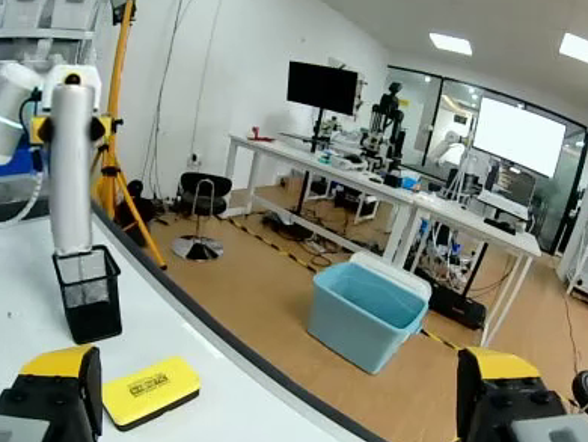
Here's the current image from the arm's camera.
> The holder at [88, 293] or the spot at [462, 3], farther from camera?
the spot at [462, 3]
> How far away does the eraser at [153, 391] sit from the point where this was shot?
0.27 meters
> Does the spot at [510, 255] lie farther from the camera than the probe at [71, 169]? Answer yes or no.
yes
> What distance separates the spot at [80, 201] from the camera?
0.28 meters
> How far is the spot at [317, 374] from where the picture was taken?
1.34 meters
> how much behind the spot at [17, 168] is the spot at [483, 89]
3.18 meters
